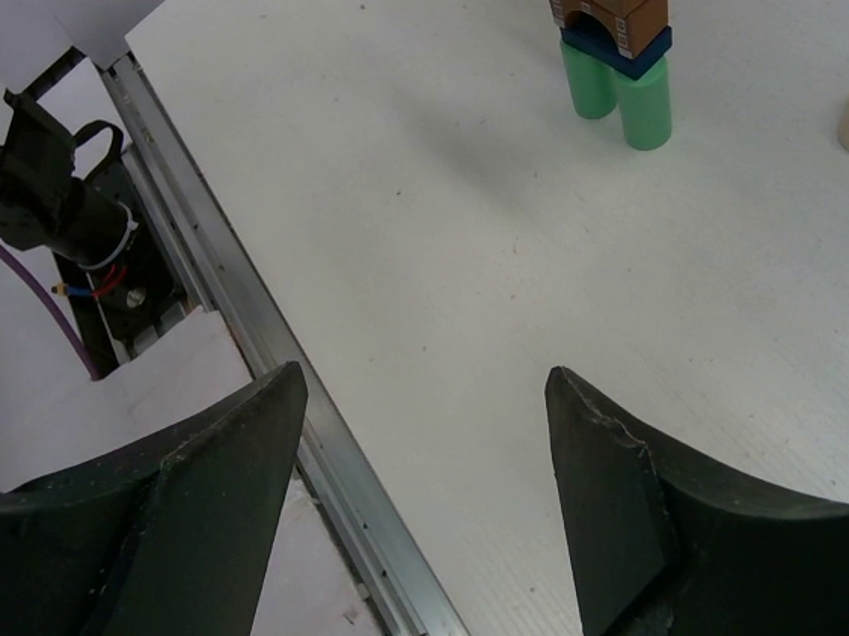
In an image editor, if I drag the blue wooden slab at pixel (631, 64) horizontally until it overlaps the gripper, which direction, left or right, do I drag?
Left.
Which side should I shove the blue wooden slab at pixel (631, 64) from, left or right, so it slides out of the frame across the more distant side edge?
Right.
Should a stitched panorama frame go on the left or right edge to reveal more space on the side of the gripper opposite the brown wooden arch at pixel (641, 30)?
Left.
